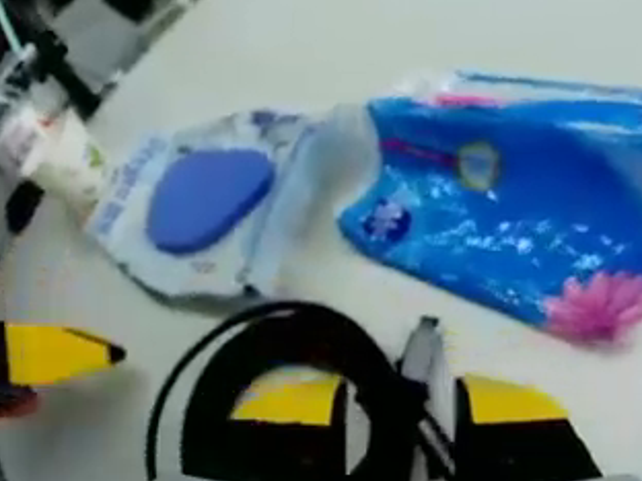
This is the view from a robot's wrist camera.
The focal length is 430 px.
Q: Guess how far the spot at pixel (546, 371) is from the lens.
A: About 4.8 inches.
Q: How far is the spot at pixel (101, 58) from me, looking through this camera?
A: About 59.2 inches.
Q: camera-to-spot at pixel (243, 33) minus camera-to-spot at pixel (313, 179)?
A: About 8.5 inches.
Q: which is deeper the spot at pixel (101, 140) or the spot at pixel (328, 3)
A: The spot at pixel (101, 140).
